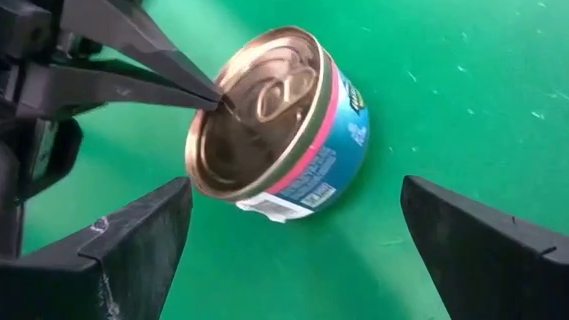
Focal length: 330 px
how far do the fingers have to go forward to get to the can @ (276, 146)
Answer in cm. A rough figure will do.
~3 centimetres
